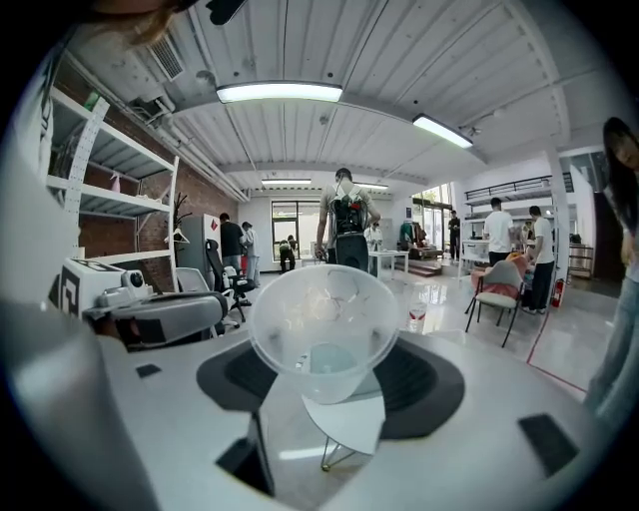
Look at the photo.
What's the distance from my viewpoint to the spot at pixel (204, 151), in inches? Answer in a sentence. From the lens, the spot at pixel (204, 151) is about 84.5 in away.
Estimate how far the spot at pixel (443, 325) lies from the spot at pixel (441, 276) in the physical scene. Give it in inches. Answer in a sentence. The vector from the spot at pixel (441, 276) to the spot at pixel (443, 325) has a length of 104.6 in.
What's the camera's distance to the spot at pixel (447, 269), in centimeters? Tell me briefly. The depth of the spot at pixel (447, 269) is 357.6 cm.
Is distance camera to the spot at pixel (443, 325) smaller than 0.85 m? No.
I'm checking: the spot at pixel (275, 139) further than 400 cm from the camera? No.
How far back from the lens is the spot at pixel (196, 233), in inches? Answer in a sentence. The range from the camera to the spot at pixel (196, 233) is 71.8 in.
